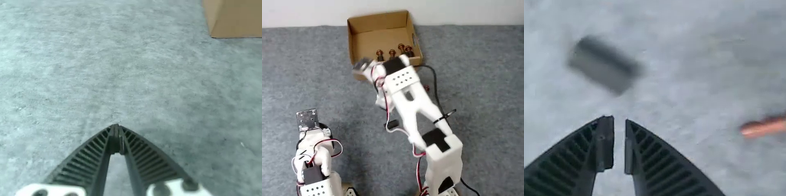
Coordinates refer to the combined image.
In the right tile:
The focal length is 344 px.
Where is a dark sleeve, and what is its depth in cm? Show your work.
Location: (604, 65)
Endpoints: (574, 46), (634, 82)
Size in pixels = √((634 − 574)² + (82 − 46)²) = 70 px
Actual size ≈ 4.0 cm
Distance = focal length × actual size ÷ size in pixels = 344 × 4.0 ÷ 70 = 19.7 cm
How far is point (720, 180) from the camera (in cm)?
23.6
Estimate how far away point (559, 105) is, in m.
0.211
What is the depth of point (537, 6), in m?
0.185
